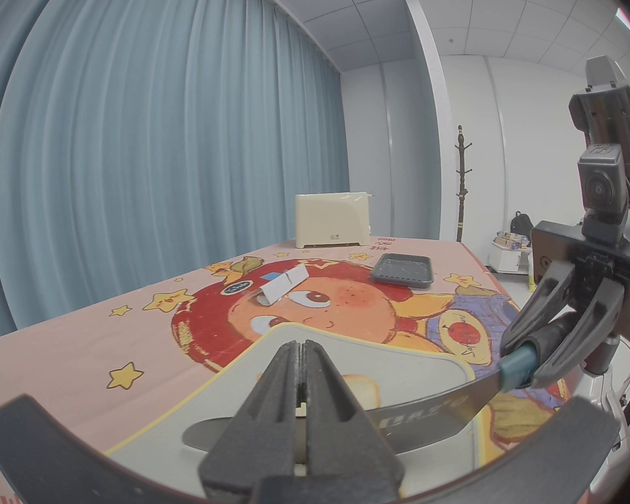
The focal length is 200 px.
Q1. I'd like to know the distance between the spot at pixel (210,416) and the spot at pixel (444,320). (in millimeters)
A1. roughly 254 mm

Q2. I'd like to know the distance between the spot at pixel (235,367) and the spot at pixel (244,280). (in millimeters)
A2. roughly 222 mm

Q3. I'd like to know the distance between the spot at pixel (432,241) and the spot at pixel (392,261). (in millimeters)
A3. roughly 292 mm

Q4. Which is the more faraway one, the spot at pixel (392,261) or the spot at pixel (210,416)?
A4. the spot at pixel (392,261)

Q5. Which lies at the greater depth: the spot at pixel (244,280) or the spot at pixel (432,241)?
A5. the spot at pixel (432,241)

